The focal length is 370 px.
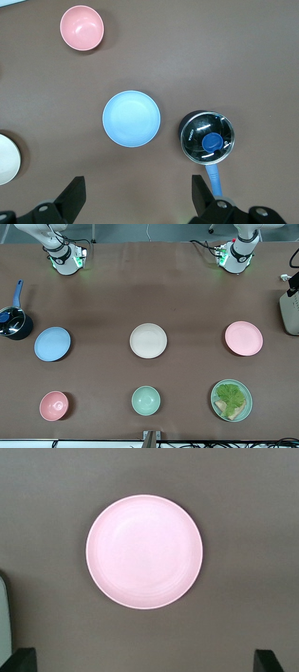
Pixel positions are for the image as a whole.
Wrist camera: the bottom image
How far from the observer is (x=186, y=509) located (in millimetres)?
637

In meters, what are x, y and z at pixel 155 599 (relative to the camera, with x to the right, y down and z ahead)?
(0.011, 0.068, 0.654)

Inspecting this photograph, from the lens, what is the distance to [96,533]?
636 mm

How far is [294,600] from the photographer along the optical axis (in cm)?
65.8

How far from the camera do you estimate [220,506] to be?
63.3cm

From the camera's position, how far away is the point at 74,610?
26.66 inches

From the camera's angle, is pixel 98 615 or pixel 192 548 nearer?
pixel 192 548

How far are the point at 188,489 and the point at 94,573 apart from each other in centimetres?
21.9

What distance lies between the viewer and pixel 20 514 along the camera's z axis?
25.54 inches

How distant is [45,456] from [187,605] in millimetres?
362

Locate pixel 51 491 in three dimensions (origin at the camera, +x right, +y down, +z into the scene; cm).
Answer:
(-16.9, -11.8, 64.0)

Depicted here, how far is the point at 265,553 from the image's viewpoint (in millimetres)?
644

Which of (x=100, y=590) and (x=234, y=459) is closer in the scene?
(x=234, y=459)

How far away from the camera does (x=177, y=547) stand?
0.644 metres

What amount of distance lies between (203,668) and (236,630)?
94 mm

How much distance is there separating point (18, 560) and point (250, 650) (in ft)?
1.469

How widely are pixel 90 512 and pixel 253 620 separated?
35.1cm

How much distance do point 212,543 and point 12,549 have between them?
0.352 metres

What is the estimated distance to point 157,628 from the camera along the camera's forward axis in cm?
67.7

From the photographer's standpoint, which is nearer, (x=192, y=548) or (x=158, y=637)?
(x=192, y=548)

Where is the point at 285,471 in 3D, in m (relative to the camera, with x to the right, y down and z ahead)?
(0.236, -0.154, 0.617)
